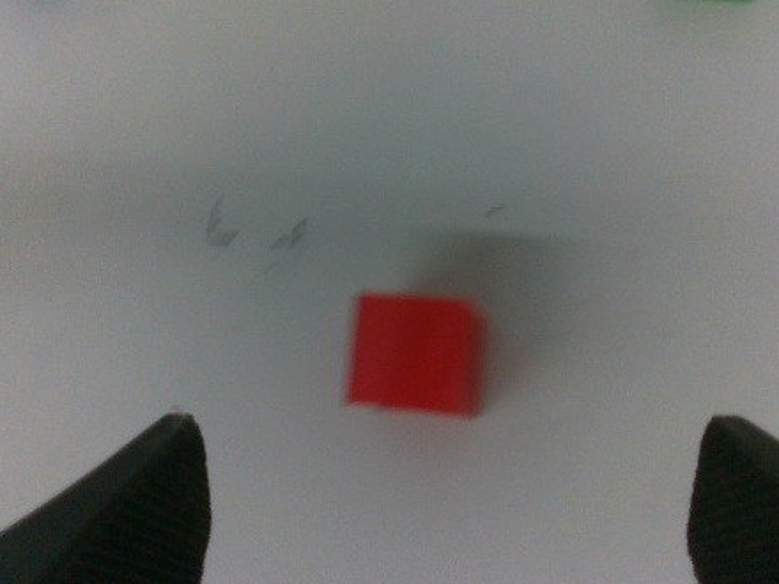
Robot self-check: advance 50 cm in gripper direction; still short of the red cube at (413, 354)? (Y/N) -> N
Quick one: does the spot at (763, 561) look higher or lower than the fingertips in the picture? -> lower
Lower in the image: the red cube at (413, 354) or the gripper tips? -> the gripper tips
